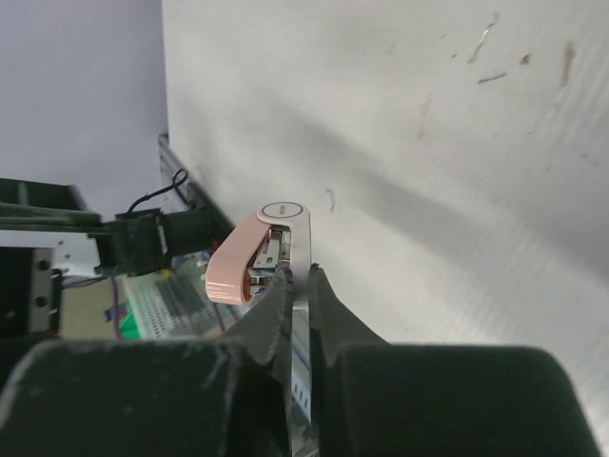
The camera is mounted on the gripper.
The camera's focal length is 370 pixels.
* **farther from camera (the spot at pixel (591, 73) vs the spot at pixel (448, 16)):** the spot at pixel (448, 16)
* **the spot at pixel (76, 185)/the spot at pixel (365, 238) farther from lens:** the spot at pixel (76, 185)
* **nearer of the spot at pixel (371, 16) and the spot at pixel (258, 444):** the spot at pixel (258, 444)
* **measured depth of the spot at pixel (575, 88):** 5.4 inches
* **the spot at pixel (371, 16) to the spot at pixel (258, 444) straight line:** 9.2 inches
